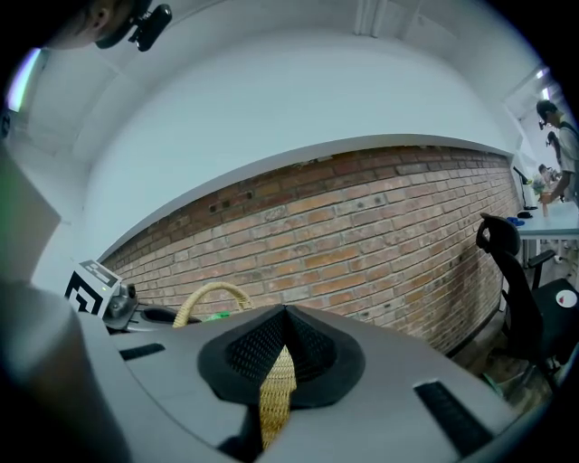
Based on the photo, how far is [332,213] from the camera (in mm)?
540

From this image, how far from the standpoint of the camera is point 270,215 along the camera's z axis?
1.871 feet

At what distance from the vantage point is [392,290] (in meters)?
0.49

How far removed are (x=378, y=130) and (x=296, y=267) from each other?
639 millimetres

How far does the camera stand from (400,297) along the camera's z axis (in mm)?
487

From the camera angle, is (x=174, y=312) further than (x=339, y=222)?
No

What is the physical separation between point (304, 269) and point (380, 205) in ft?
1.40

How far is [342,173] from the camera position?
0.54 meters

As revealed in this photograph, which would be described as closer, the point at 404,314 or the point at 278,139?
the point at 278,139

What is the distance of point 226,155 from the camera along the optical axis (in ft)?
1.49

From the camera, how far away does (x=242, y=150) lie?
0.45m

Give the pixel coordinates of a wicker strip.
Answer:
[274, 399]

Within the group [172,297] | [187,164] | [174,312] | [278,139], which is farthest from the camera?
[172,297]

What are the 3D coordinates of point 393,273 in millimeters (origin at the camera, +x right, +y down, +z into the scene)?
(459, 157, 498)

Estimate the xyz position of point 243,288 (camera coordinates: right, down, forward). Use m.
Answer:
(-0.194, 0.228, 0.572)

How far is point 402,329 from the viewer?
47.2cm

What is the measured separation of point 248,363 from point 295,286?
50.5 cm

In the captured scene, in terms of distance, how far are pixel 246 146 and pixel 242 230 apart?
34.2cm
